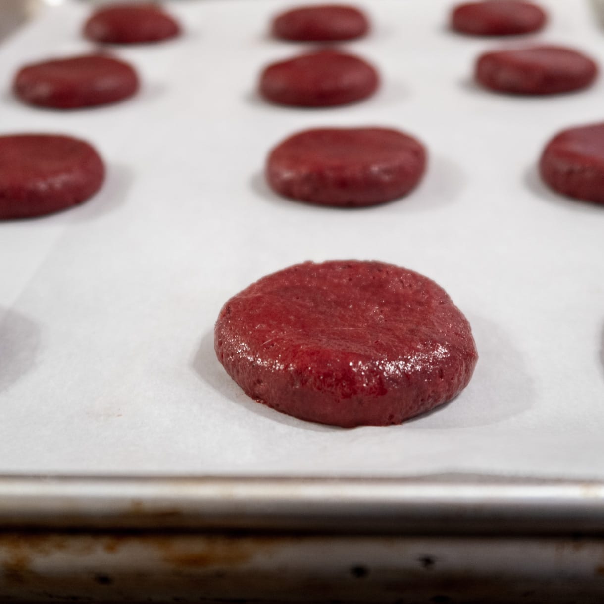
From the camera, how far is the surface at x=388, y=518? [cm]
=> approximately 24.5 cm
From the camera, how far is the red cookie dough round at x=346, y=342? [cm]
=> approximately 28.4 cm
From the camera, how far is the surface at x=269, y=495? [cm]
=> approximately 24.7 cm
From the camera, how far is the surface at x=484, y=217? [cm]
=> approximately 36.8 cm
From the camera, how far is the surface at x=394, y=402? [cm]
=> approximately 27.5 cm
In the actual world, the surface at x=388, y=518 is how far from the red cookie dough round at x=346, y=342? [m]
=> approximately 0.054 m
